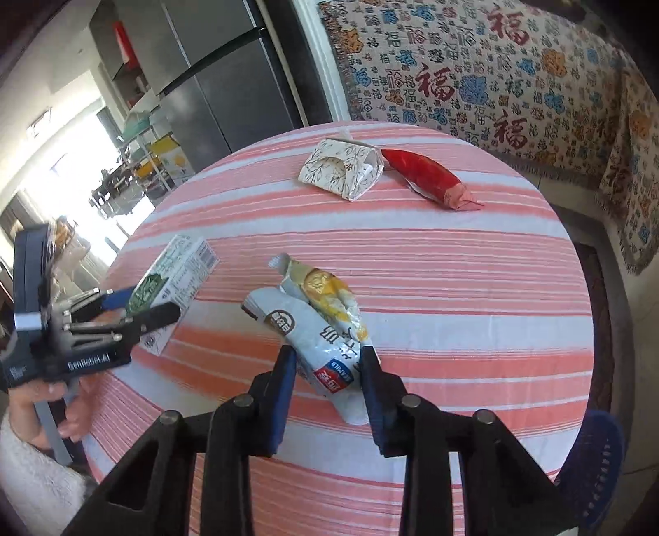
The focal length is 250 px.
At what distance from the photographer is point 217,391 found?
16.0 cm

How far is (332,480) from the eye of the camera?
10.4 cm

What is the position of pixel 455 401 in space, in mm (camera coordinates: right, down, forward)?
(74, 67, 122)

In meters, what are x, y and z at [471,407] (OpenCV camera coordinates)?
(0.083, 0.070, 0.117)

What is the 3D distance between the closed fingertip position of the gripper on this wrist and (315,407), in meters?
0.034

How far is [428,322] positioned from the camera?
15.7 cm

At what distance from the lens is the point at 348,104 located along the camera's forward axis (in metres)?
0.712

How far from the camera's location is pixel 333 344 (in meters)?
0.116

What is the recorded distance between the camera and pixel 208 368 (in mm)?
175

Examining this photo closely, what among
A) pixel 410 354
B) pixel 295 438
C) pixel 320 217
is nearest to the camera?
pixel 295 438

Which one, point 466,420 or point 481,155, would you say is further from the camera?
point 481,155

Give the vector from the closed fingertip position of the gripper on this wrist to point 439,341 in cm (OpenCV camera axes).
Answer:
(7.0, -0.1, 1.8)

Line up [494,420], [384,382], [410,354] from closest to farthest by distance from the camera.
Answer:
[494,420]
[384,382]
[410,354]

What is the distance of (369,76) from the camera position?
588 mm

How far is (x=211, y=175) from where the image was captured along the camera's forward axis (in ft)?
1.295

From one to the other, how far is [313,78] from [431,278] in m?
0.827

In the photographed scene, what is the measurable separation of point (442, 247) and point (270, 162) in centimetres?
29.6

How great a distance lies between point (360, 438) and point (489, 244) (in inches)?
7.01

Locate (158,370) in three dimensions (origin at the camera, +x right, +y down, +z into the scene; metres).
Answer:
(-0.149, 0.075, 0.182)

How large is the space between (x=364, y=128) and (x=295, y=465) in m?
0.458

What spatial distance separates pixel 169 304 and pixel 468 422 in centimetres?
22.3

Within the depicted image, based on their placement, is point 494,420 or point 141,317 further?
point 141,317

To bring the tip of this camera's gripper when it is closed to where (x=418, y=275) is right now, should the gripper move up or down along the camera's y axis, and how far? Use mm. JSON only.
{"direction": "up", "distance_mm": 44}

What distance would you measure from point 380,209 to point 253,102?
86.4cm

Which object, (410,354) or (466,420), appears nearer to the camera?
(466,420)

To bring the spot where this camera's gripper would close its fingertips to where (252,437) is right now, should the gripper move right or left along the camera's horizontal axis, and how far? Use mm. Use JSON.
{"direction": "left", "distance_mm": 24}

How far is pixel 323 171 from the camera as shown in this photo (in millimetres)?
271
